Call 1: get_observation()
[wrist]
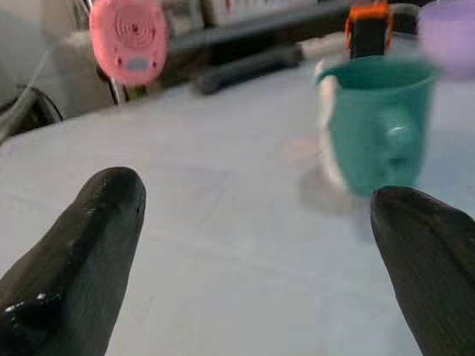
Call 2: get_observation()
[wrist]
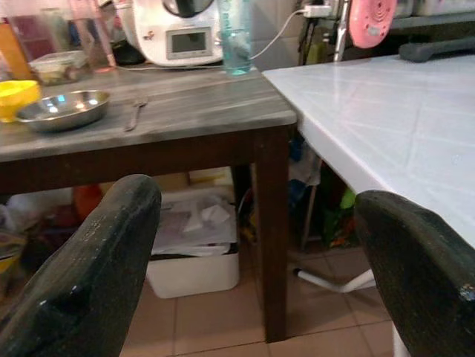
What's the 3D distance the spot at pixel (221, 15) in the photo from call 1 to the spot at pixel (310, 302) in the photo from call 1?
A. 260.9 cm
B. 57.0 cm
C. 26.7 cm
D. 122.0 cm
B.
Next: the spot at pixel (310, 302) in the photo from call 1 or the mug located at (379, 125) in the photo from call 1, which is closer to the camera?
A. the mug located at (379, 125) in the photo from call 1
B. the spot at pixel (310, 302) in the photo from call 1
B.
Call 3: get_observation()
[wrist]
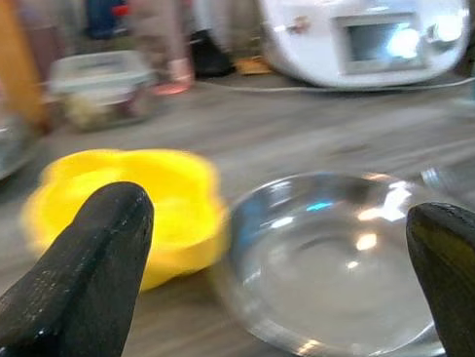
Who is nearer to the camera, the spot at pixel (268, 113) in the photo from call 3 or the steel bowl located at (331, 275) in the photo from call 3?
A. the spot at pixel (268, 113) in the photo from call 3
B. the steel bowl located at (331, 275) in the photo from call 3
B.
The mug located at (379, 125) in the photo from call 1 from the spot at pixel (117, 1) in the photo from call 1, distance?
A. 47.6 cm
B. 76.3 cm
A.
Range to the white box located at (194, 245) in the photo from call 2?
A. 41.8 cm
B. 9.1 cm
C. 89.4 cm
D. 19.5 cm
C.
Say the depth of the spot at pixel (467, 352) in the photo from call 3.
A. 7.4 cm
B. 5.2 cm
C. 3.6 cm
A.
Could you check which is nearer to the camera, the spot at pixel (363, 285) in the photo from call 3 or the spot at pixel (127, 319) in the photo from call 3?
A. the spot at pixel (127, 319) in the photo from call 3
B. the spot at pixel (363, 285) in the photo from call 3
A.
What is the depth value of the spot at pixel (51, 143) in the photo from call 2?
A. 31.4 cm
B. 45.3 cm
B.
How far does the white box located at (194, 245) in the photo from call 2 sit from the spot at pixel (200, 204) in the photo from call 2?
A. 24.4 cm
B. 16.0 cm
B.
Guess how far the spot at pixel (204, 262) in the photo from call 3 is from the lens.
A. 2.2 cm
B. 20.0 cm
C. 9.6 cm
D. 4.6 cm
B.
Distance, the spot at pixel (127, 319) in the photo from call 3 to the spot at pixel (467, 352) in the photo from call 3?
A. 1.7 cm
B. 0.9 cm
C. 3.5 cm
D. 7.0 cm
D.
